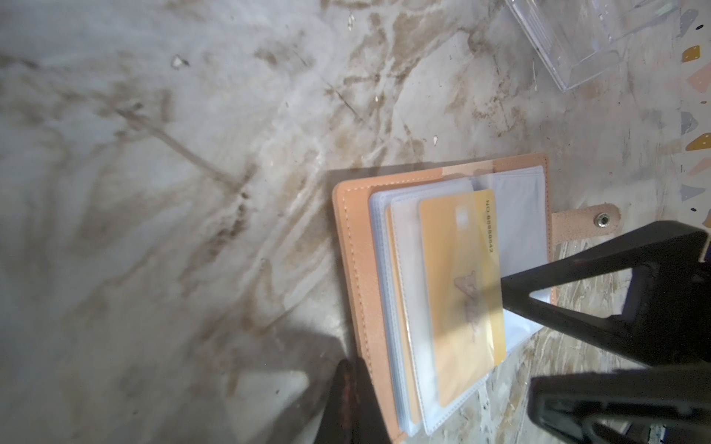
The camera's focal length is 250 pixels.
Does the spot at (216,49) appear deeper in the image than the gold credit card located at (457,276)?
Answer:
No.
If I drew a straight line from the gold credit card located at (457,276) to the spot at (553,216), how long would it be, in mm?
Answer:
109 millimetres.
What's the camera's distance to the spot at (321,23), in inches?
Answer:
3.5 inches.
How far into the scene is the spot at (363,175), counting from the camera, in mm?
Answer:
100 millimetres.
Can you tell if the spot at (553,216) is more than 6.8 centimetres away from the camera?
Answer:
Yes.
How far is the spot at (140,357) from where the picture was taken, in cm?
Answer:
6.6 centimetres.
